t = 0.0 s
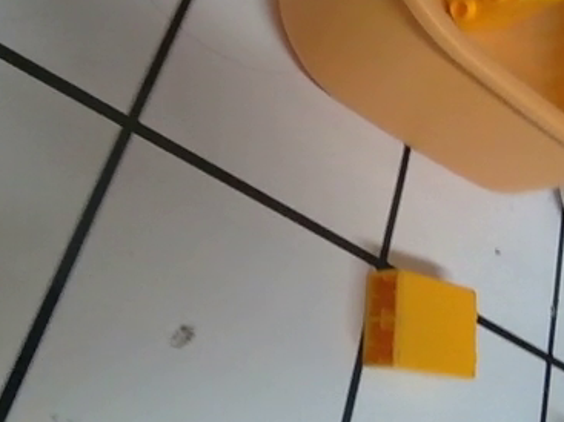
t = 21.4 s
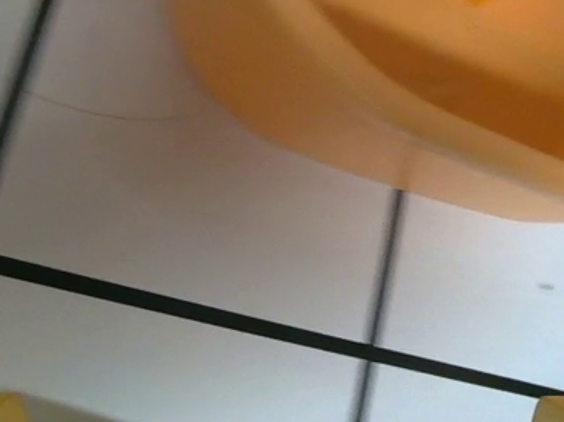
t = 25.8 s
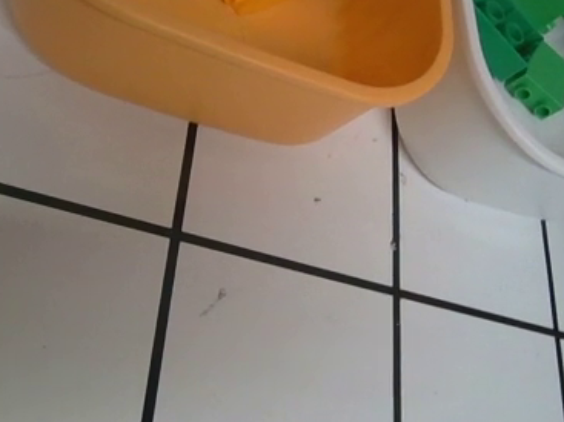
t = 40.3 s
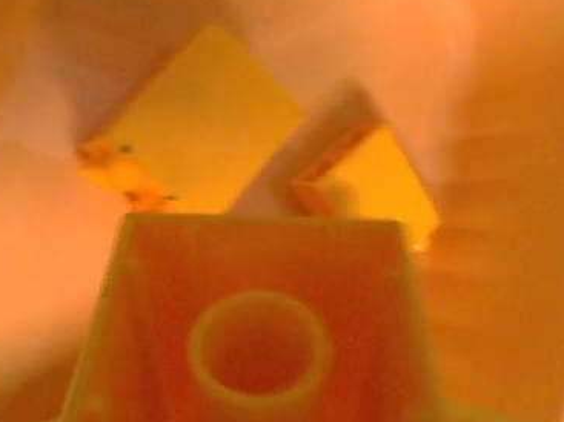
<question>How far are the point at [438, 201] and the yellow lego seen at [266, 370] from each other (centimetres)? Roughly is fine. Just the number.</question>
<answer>13</answer>
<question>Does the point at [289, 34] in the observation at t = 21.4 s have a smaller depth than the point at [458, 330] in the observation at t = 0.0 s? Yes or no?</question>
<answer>Yes.</answer>
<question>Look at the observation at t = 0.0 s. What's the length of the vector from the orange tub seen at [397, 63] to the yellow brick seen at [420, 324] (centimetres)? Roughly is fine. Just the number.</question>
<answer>8</answer>
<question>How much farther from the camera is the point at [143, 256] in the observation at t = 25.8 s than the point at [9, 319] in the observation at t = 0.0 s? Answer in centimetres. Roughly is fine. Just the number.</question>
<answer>7</answer>
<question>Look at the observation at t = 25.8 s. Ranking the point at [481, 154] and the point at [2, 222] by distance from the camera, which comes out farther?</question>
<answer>point at [481, 154]</answer>
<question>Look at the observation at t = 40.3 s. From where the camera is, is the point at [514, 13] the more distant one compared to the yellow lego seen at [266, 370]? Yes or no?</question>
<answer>Yes.</answer>
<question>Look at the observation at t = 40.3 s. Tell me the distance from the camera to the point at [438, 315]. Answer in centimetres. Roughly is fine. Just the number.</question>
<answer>19</answer>
